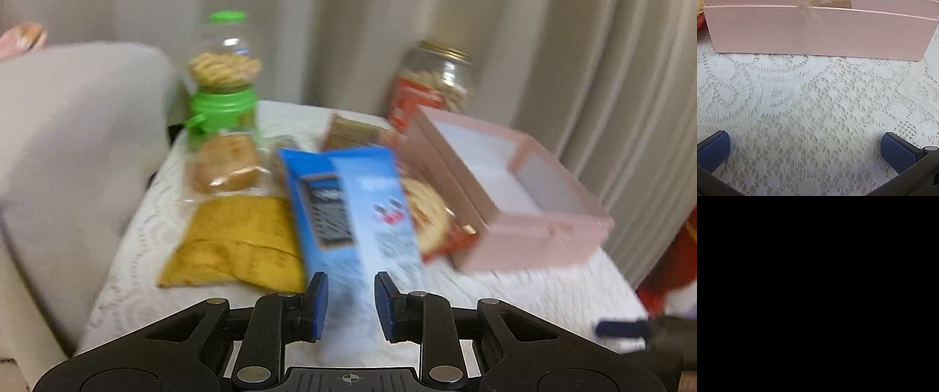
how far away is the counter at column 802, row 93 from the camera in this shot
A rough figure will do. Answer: 18 cm.
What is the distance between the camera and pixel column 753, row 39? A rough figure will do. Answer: 19 cm.
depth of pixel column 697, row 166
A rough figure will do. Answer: 7 cm.
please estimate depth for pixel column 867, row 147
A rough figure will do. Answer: 16 cm.
